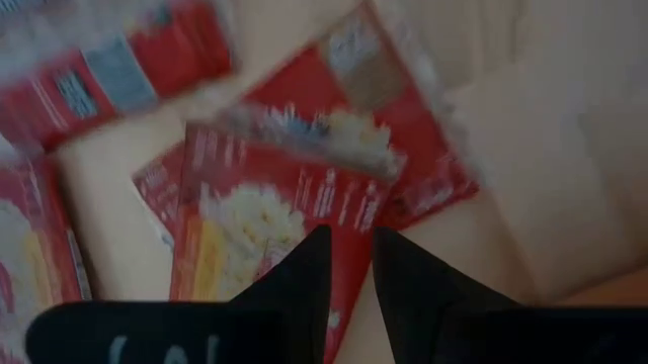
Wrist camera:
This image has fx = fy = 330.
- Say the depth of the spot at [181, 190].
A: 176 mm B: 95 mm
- A: 176 mm
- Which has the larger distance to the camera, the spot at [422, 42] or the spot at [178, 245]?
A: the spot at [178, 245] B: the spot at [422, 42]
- A: the spot at [178, 245]
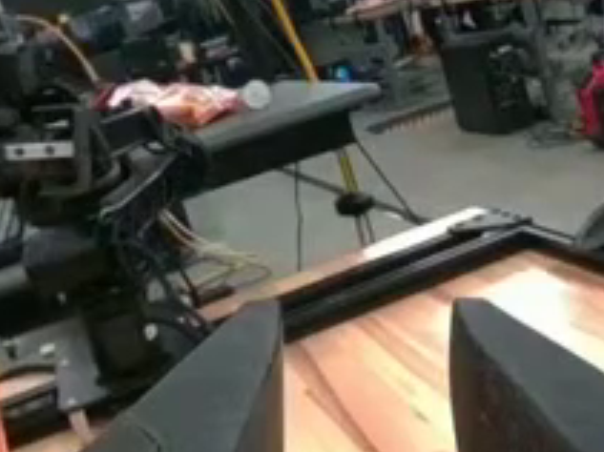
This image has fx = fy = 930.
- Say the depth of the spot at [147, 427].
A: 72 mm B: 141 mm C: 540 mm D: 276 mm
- A: 72 mm
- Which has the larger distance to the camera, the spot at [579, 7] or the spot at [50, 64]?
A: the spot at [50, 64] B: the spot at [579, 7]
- B: the spot at [579, 7]
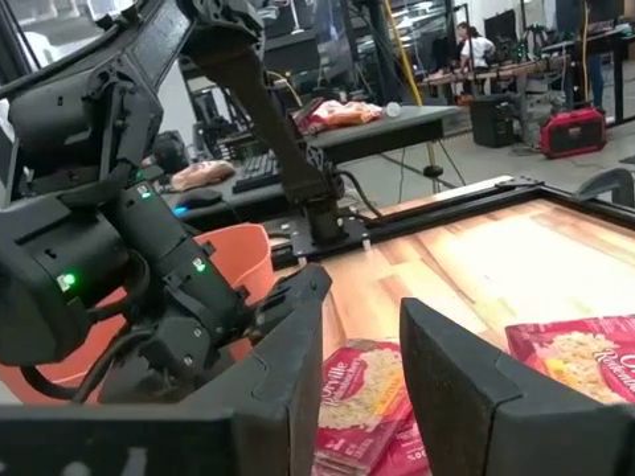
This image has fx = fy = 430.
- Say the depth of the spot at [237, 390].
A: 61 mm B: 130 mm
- A: 61 mm
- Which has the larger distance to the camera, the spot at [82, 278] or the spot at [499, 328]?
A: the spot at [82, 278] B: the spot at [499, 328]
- B: the spot at [499, 328]
